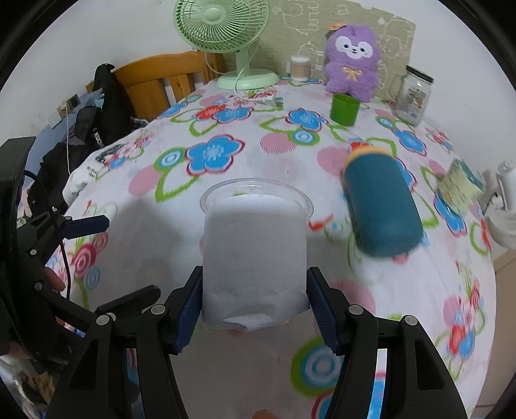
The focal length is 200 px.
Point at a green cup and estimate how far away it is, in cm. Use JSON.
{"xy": [344, 108], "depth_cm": 27.5}
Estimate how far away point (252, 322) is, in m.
0.080
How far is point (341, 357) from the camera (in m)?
0.121
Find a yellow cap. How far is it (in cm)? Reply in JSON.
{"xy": [366, 151], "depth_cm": 17.3}
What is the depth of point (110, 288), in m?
0.161
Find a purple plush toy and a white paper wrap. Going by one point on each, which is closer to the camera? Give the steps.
Purple plush toy: pixel (351, 61), depth ≈ 30.7 cm
White paper wrap: pixel (254, 254), depth ≈ 9.2 cm
Compare the depths: 9.2 < 30.7
Answer: white paper wrap
